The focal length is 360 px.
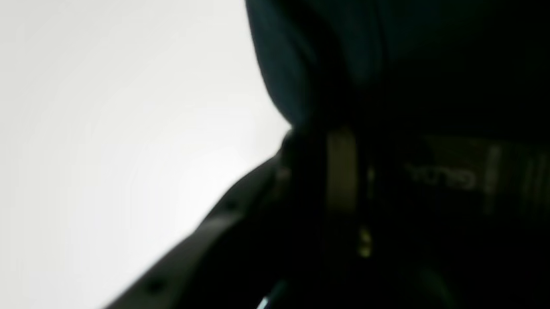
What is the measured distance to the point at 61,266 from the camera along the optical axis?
6.06 inches

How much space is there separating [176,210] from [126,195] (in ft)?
0.064

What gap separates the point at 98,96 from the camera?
0.437 feet

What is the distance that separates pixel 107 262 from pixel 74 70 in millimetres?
72

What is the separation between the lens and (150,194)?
5.34 inches

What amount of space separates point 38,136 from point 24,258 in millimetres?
54

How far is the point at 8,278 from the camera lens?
16.5 cm

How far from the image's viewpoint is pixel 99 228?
0.144 meters

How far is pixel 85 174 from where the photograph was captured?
0.141 m

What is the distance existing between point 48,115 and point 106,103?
0.083ft

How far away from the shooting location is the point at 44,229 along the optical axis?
153 millimetres

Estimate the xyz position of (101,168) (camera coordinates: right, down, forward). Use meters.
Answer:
(-0.061, 0.005, 0.138)

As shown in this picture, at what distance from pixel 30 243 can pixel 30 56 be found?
74mm

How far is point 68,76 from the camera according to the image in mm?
135

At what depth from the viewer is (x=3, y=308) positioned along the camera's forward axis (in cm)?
17.0

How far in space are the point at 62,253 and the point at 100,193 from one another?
34 mm

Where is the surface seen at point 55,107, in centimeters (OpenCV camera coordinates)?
(-7.7, -1.6, 13.9)

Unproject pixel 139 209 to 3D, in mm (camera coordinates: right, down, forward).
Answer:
(-49, 20, 138)
